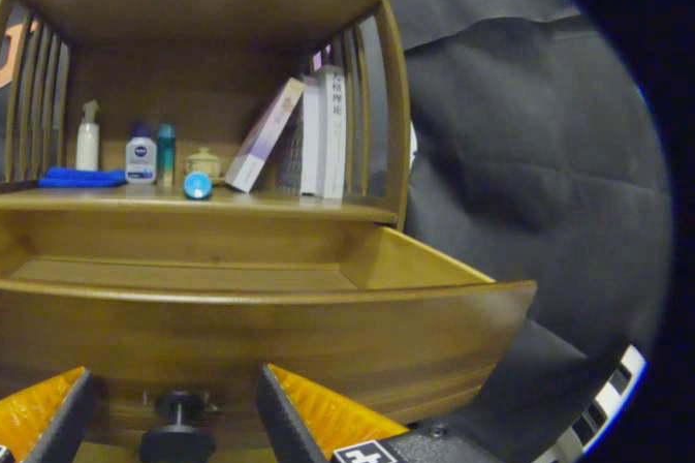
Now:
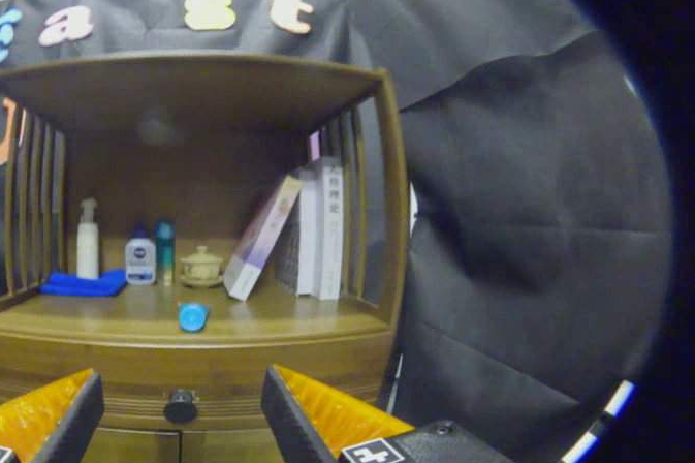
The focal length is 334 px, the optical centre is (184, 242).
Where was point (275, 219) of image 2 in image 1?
[278, 115]
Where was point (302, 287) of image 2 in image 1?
[305, 186]
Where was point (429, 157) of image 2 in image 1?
[429, 95]
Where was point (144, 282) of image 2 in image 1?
[143, 180]
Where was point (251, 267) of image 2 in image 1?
[254, 158]
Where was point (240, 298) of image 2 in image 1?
[243, 189]
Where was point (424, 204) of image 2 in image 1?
[424, 142]
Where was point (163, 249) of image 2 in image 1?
[164, 150]
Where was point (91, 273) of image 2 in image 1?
[90, 166]
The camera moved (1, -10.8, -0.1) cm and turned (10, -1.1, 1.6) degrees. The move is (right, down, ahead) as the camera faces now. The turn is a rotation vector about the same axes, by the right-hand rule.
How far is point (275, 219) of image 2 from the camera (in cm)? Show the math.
Same point in image 1: (278, 115)
Lens distortion: too large to triangulate
Estimated depth ≈ 52.3 cm
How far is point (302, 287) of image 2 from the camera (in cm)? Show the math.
Same point in image 1: (305, 186)
Lens distortion: too large to triangulate
Estimated depth ≈ 54.7 cm
